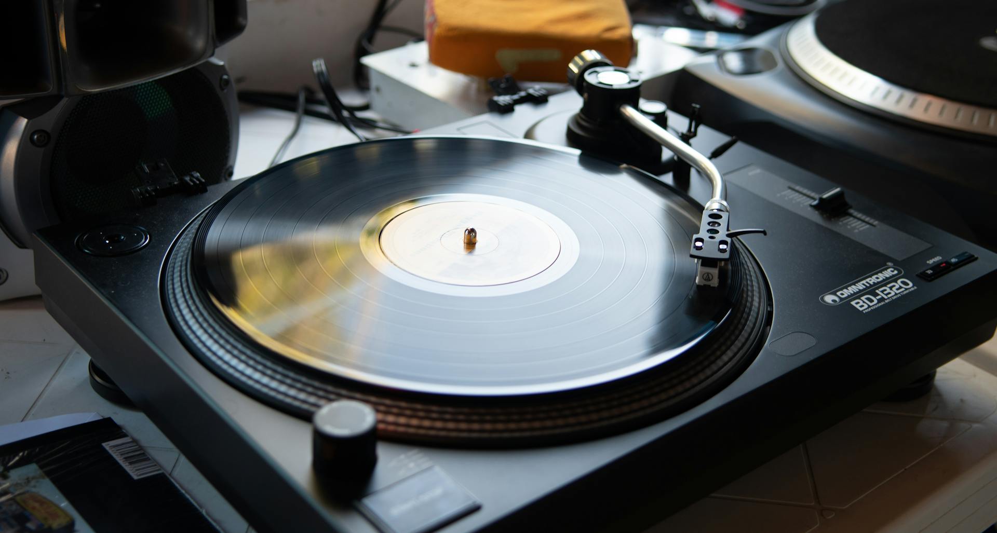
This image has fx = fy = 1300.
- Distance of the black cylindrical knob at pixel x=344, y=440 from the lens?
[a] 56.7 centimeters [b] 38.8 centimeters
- [a] 56.7 centimeters
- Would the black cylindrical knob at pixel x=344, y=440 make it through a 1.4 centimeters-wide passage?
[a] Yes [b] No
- [b] No
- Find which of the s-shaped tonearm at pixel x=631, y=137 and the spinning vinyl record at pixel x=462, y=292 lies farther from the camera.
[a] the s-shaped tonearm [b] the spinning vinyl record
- [a] the s-shaped tonearm
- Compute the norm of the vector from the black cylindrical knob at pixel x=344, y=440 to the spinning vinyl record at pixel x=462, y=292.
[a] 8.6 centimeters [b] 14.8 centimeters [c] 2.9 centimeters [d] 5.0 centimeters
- [b] 14.8 centimeters
